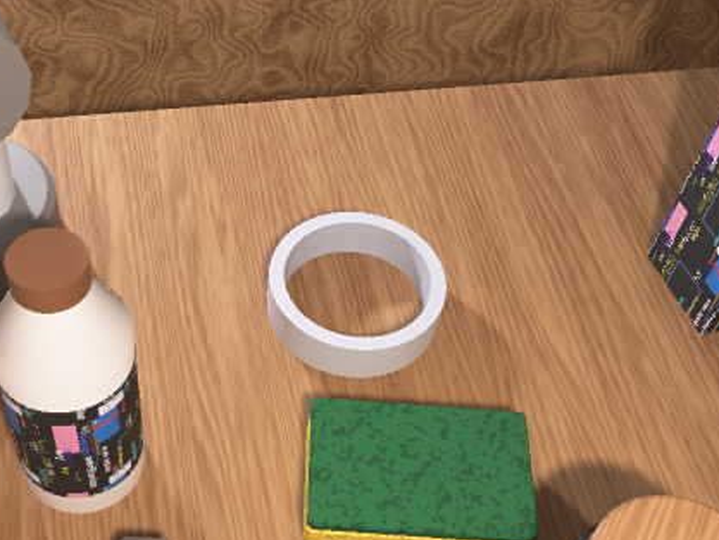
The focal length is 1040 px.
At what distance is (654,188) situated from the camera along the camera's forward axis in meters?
0.635

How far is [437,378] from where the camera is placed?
0.528 metres

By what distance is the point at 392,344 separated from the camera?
0.508 m

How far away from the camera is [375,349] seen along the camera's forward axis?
505mm

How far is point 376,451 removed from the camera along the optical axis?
1.505ft

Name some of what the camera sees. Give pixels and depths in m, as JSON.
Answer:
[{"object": "sponge", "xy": [418, 483], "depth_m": 0.451}]

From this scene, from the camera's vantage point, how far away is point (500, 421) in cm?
47.7

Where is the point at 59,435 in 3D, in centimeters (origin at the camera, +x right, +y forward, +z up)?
(-12.0, 40.3, -6.6)

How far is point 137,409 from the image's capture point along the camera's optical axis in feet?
1.423

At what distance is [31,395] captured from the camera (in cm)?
38.3

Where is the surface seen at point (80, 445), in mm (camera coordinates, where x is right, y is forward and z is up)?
(-114, 412, -72)
